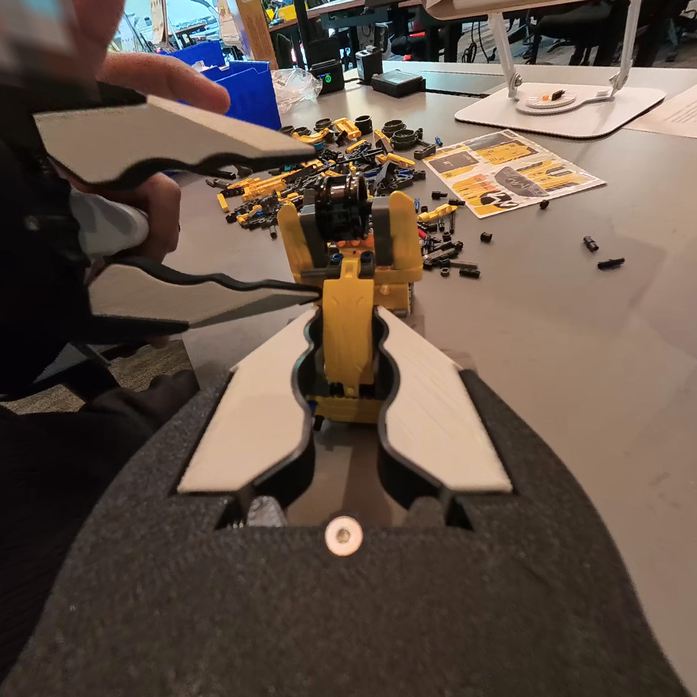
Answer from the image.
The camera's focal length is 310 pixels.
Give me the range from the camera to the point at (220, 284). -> about 5.7 inches
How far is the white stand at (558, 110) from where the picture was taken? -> about 15.9 inches
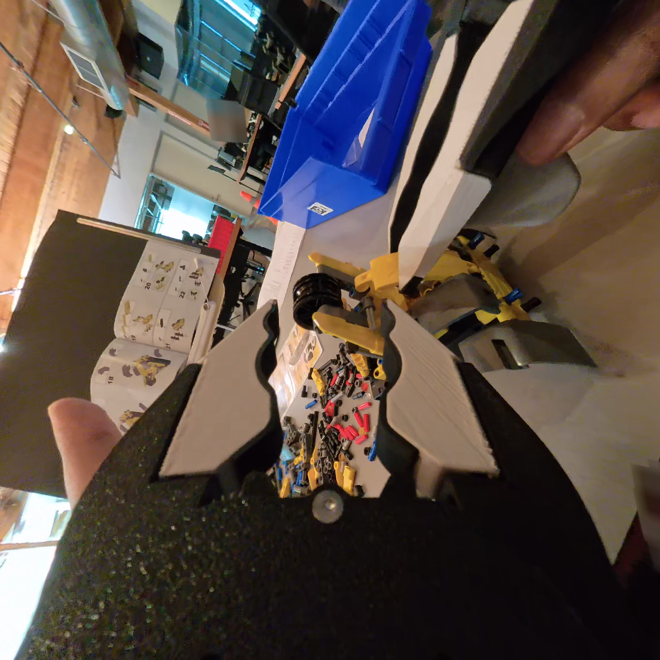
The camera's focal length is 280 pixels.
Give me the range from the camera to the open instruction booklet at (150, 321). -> about 18.3 inches
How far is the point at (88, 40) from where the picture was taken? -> about 127.5 inches
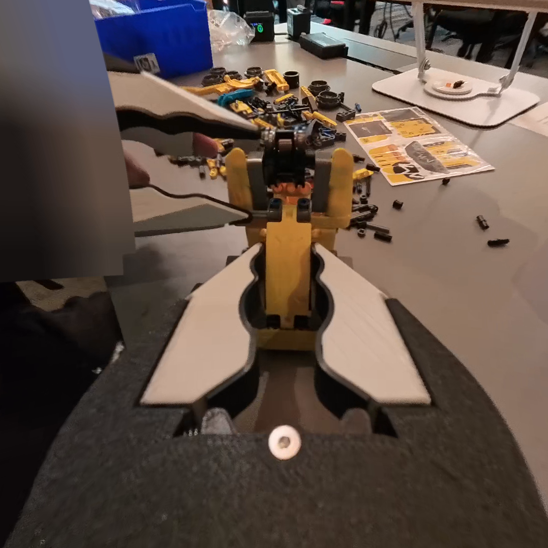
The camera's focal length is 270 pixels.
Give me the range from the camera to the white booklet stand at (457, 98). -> about 15.9 inches
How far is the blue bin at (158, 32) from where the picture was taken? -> about 19.9 inches
